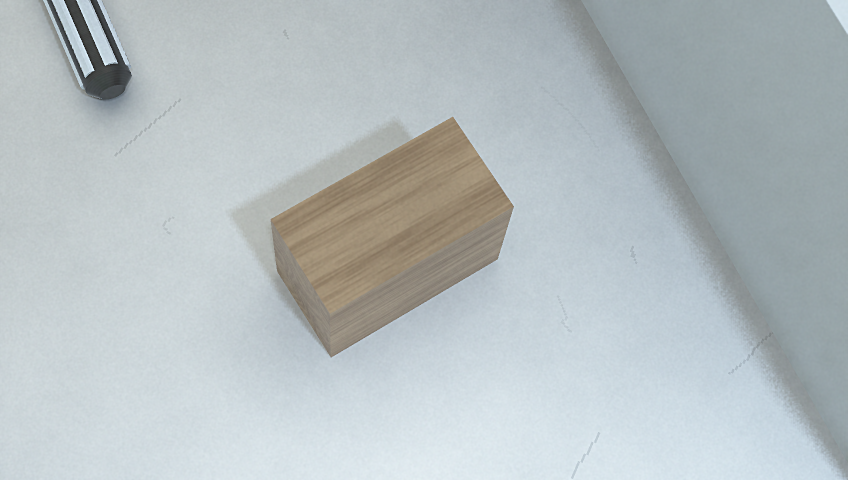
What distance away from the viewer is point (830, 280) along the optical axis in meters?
0.37

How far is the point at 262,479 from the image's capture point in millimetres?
400

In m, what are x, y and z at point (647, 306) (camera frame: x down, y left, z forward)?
(0.018, -0.060, 0.420)

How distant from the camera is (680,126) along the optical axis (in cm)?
41.9

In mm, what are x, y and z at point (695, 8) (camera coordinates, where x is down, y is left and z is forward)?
(-56, -66, 378)

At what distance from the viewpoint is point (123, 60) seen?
425mm

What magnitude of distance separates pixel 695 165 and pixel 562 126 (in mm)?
39

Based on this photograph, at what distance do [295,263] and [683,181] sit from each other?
118mm

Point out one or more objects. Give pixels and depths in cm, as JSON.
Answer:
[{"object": "block", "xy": [391, 235], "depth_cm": 37.9}]

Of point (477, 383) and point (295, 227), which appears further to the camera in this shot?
point (477, 383)

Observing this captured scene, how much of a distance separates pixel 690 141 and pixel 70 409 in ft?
0.58

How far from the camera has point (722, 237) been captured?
42.4cm

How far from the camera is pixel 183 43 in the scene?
1.437 ft

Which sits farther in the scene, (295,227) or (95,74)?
(95,74)

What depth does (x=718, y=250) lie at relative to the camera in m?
0.43

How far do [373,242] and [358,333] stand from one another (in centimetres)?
3.6

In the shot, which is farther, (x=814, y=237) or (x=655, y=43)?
(x=655, y=43)

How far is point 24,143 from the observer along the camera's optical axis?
1.398 ft
